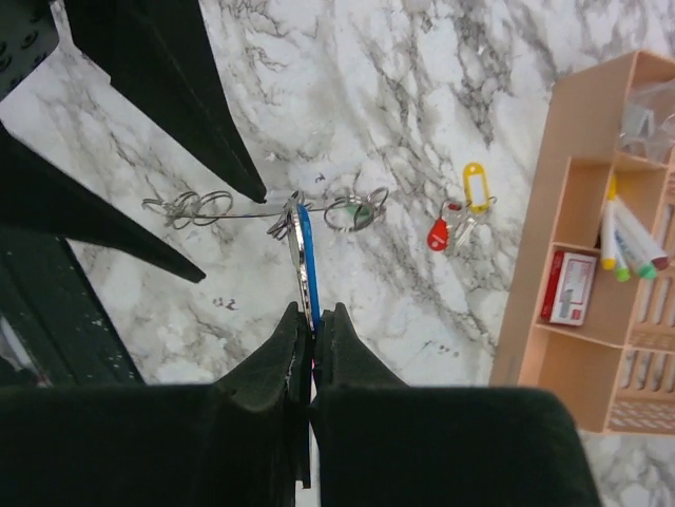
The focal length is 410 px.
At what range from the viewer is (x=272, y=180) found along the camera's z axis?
0.356 metres

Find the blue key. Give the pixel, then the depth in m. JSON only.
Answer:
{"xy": [304, 254], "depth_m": 0.127}

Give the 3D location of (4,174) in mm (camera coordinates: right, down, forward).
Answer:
(-67, -16, 81)

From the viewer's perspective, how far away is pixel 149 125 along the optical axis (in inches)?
12.90

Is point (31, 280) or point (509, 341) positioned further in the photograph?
point (509, 341)

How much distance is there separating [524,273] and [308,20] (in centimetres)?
30.8

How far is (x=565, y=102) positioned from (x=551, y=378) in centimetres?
27.8

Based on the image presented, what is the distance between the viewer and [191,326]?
35.6cm

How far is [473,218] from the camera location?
0.405 metres

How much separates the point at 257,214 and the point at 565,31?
1.155 feet

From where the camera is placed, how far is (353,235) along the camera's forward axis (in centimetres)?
38.0

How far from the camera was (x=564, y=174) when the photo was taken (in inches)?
14.87

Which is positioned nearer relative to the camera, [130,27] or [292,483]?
[292,483]

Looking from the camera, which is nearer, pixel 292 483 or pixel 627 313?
pixel 292 483

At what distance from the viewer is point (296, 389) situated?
2.87 inches

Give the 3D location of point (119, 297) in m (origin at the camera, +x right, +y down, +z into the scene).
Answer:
(-0.183, 0.034, 0.339)

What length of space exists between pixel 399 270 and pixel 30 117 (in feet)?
1.067

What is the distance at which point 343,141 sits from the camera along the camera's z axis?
36.7 centimetres
